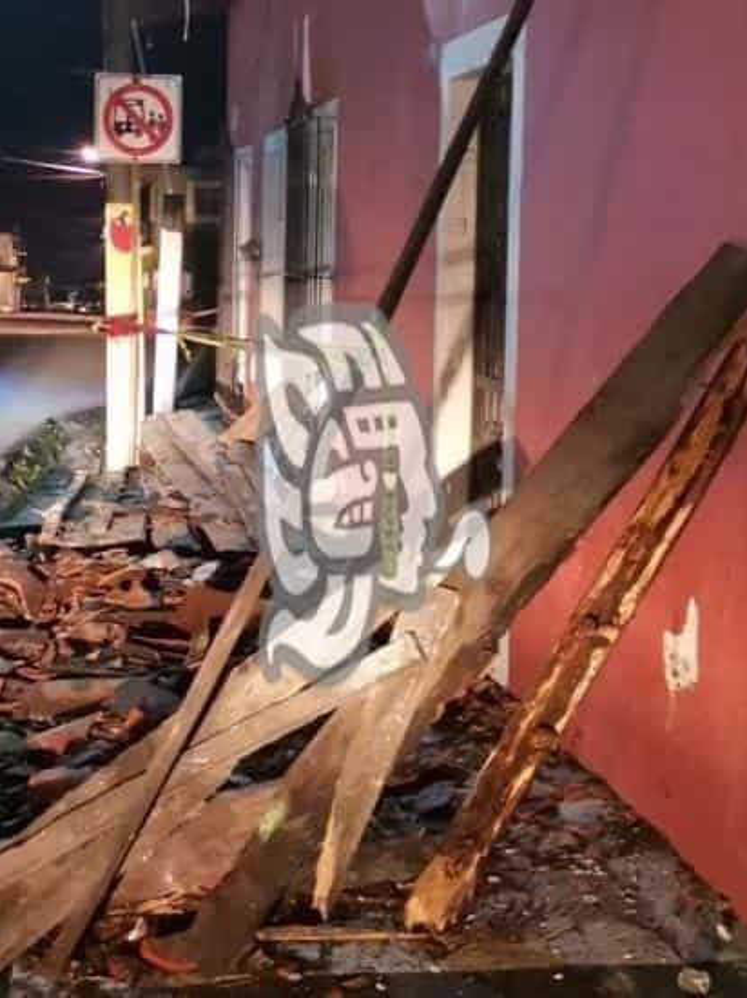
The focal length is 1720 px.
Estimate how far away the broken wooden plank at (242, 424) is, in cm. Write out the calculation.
Endpoints: (259, 406), (224, 442)
True size ≈ 35.9 cm
Size in pixels = √((259 - 224)² + (442 - 406)²) = 50 px
Distance = focal length × true size / size in pixels = 1720 × 35.9 / 50 = 1235.0 cm
